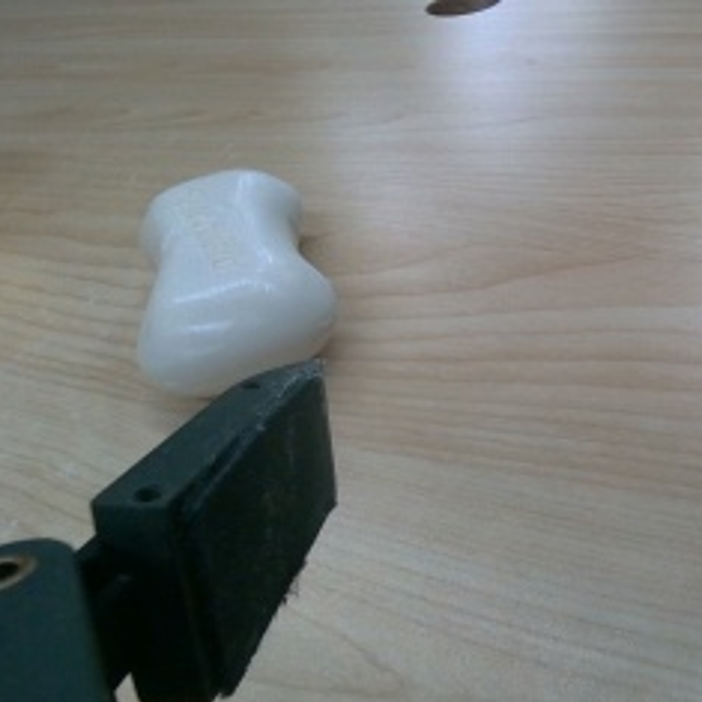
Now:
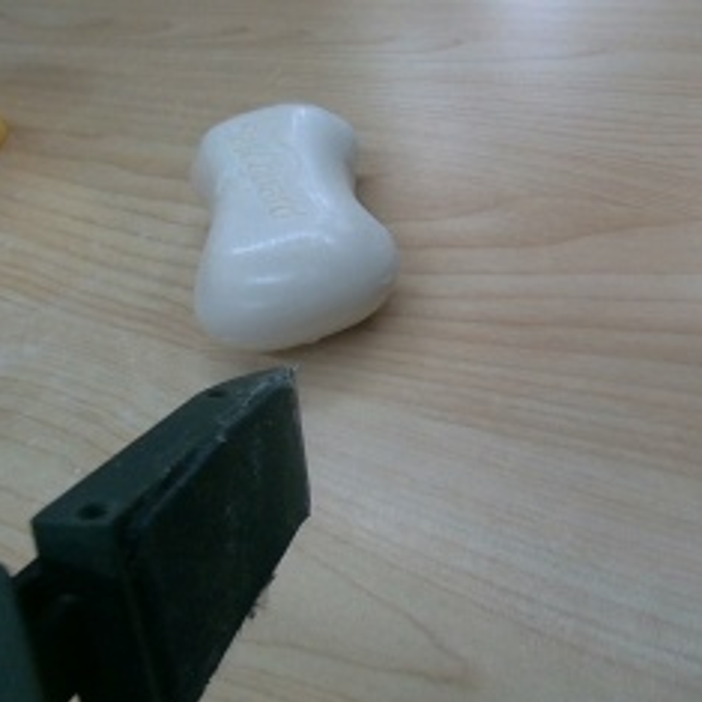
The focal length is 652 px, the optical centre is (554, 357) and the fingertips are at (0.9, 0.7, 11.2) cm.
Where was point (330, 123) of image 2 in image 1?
[275, 187]
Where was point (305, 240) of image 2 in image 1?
[246, 287]
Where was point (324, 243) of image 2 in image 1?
[264, 290]
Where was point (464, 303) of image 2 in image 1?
[402, 344]
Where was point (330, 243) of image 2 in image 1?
[270, 290]
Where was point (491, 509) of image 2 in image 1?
[425, 530]
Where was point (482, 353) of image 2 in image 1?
[418, 389]
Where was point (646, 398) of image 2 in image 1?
[574, 419]
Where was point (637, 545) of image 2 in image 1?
[566, 553]
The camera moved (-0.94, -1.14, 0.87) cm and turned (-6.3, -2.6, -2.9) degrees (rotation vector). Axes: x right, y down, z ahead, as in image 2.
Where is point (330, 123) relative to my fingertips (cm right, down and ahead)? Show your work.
Same point in image 1: (275, 187)
Lens distortion: small
Without the rotation = (275, 187) rotated by (6.3, 2.6, 2.9) degrees = (311, 98)
Disparity in y = 98 - 123 = -25 px
Pixels from centre = 98 - 357 = -259 px
Depth = (focal length * move down - pixels from centre * move ahead) / disparity = (652 * (-1.14) - (-259) * 0.87) / (-25) = (-743.28 - (-225.33)) / (-25) = -517.95 / (-25) = 20.7 cm
Right of the camera = (x - centre x) * depth / focal length = (330 - 554) * 20.7 / 652 = -7.1 cm
Down from the camera = (y - centre y) * depth / focal length = (123 - 357) * 20.7 / 652 = -7.4 cm
From the fingertips = (right, down, depth) - fingertips = (-7.1, -7.4, 20.7) - (0.9, 0.7, 11.2) = (-8.0, -8.1, 9.5) cm
Would the fingertips close on that exact spot? no
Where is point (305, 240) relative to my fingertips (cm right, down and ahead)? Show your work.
Same point in image 1: (246, 287)
Lens distortion: small
Without the rotation = (246, 287) rotated by (6.3, 2.6, 2.9) degrees = (282, 201)
Disparity in y = 201 - 240 = -39 px
Pixels from centre = 201 - 357 = -156 px
Depth = (focal length * move down - pixels from centre * move ahead) / disparity = (652 * (-1.14) - (-156) * 0.87) / (-39) = (-743.28 - (-135.72)) / (-39) = -607.56 / (-39) = 15.6 cm
Right of the camera = (x - centre x) * depth / focal length = (305 - 554) * 15.6 / 652 = -6.0 cm
Down from the camera = (y - centre y) * depth / focal length = (240 - 357) * 15.6 / 652 = -2.8 cm
From the fingertips = (right, down, depth) - fingertips = (-6.0, -2.8, 15.6) - (0.9, 0.7, 11.2) = (-6.9, -3.5, 4.4) cm
Would the fingertips close on that exact spot? no
